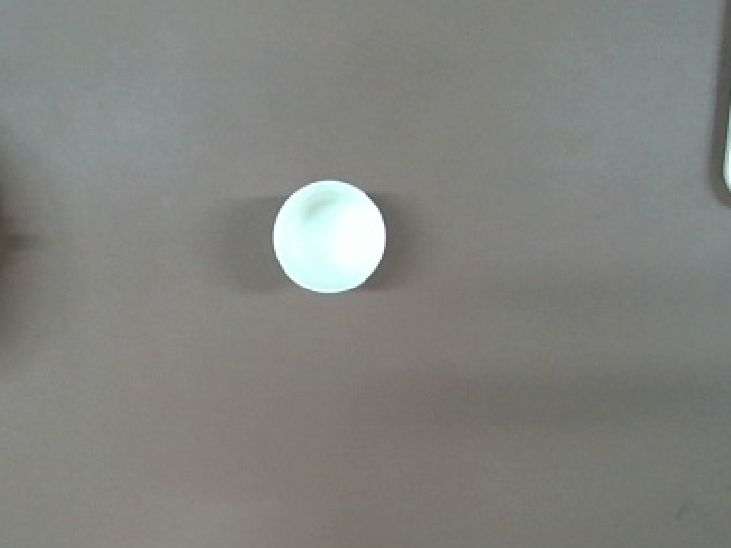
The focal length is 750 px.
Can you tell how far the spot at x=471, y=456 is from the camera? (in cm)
62.9 centimeters.

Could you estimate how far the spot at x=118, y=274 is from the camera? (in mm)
593 millimeters.

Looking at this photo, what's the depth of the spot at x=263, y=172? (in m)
0.592 meters.

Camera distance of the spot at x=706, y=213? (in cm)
61.9 centimeters.

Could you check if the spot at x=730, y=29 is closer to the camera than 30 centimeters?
No.

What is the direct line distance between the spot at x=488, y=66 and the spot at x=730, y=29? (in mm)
181 millimeters.

